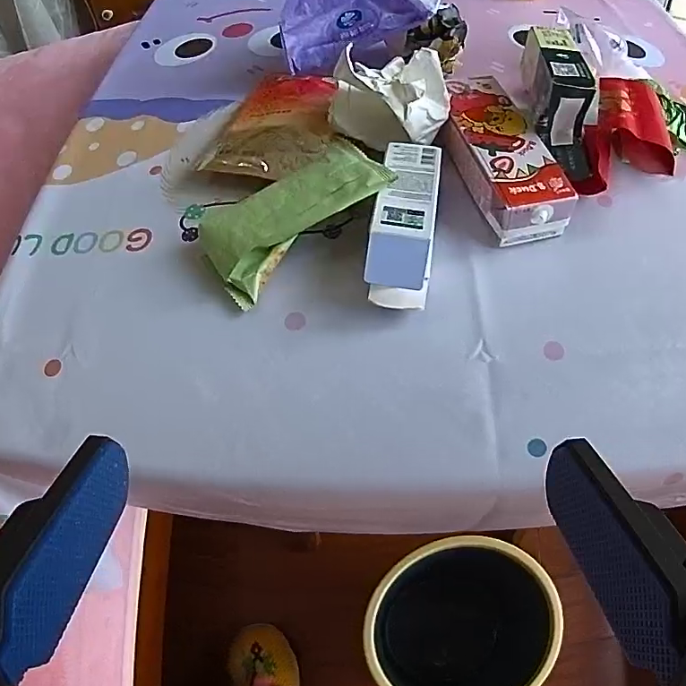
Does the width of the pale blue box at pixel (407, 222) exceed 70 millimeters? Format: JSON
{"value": false}
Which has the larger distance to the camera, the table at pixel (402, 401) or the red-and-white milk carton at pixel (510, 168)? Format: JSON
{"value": "red-and-white milk carton"}
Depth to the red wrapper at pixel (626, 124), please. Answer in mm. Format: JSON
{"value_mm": 309}
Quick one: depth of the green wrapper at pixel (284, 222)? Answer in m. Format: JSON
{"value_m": 0.298}
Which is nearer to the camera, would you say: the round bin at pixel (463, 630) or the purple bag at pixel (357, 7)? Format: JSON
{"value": "purple bag"}
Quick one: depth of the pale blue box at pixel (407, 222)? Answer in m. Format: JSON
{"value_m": 0.292}
